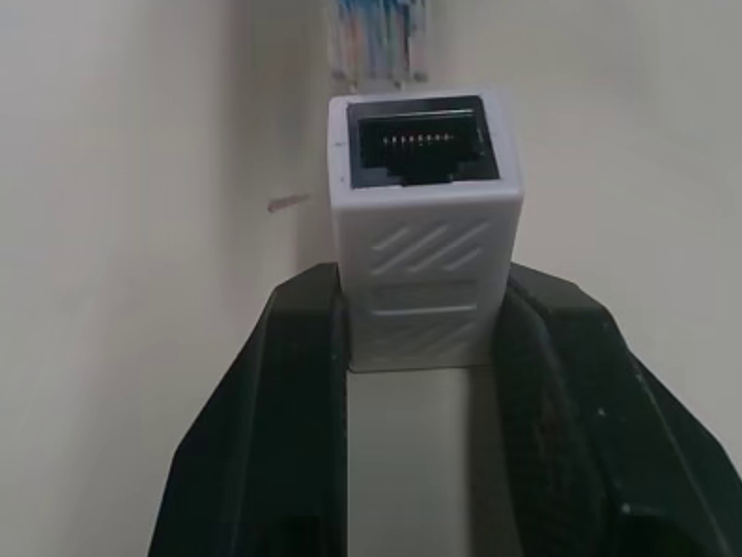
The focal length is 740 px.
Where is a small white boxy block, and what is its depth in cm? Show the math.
Location: (425, 180)
Opposite edges: (335, 235), (516, 226)
Apparent size = √((516 - 335)² + (235 - 226)²) = 181 px
Actual size ≈ 1.9 cm
Distance = focal length · actual size / apparent size = 740 · 1.9 / 181 = 7.8 cm
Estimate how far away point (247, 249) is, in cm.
11.6
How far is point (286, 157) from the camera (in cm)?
12.9
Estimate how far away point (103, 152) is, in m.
0.13
